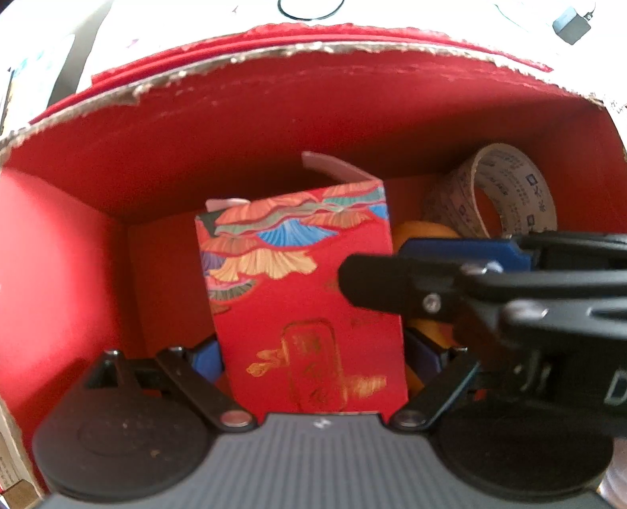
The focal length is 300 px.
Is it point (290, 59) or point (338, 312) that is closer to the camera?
point (290, 59)

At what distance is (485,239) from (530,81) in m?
0.08

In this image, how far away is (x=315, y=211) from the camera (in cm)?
11.5

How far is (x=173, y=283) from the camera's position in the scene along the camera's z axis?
17.6 centimetres

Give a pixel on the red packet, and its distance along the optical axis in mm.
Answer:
(303,282), 115 mm

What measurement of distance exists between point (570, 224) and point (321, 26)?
192 mm

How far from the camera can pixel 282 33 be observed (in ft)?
0.22

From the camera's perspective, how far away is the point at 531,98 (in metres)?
0.10

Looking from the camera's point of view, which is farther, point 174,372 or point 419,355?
point 419,355

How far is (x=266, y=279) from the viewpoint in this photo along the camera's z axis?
0.381ft

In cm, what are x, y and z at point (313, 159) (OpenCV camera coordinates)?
(0.0, -4.7, 14.0)

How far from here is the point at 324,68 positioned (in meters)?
0.08

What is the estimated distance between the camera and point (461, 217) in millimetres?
155

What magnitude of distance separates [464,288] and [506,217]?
184 millimetres

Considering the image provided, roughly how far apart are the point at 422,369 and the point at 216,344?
0.09 m

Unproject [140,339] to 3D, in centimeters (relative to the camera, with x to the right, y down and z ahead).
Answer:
(-11.1, 5.3, 16.0)

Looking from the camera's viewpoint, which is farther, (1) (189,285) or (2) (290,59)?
(1) (189,285)

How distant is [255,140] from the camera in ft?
0.38
